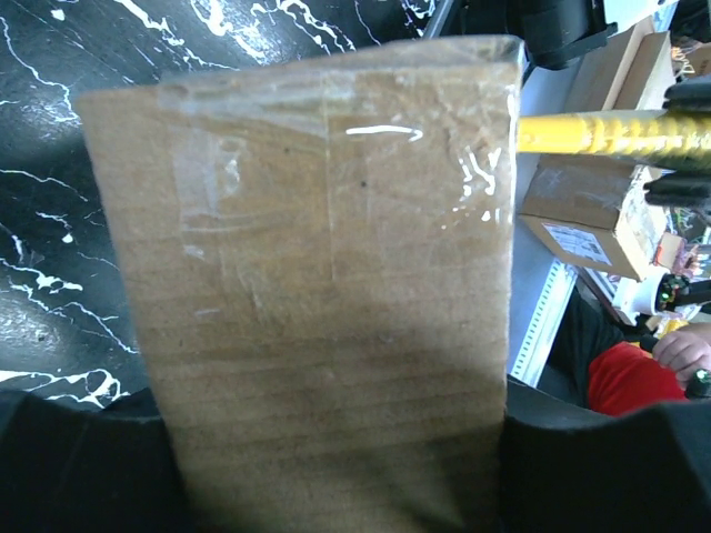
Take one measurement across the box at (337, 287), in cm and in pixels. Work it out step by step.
Physical span ≈ 6.0 cm
Endpoints: (128, 292), (509, 283)
Span in pixels = √((509 − 128)² + (292 − 283)²) = 381 px
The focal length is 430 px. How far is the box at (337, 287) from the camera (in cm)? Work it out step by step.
Depth = focal length × physical span ÷ span in pixels = 430 × 6.0 ÷ 381 = 6.8 cm
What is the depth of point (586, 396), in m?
1.036
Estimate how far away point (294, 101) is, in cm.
6.0
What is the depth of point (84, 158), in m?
0.283
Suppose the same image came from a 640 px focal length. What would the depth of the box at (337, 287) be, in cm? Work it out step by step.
Depth = focal length × physical span ÷ span in pixels = 640 × 6.0 ÷ 381 = 10.1 cm
